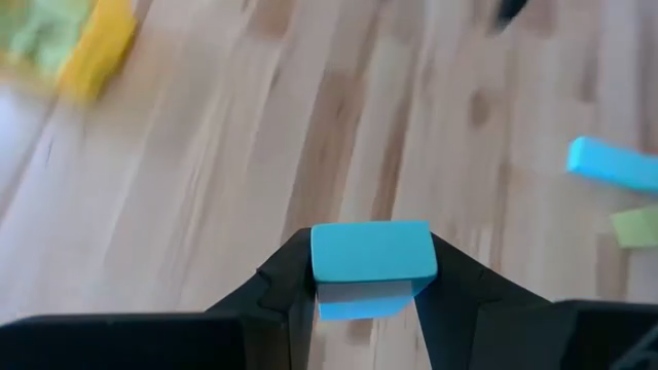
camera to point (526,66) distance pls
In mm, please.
That's 333 mm.
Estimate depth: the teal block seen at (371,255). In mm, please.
Roughly 82 mm.
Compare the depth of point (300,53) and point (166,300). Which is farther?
Probably point (300,53).
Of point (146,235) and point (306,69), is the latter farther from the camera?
Yep
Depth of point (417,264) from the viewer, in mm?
Its depth is about 81 mm.
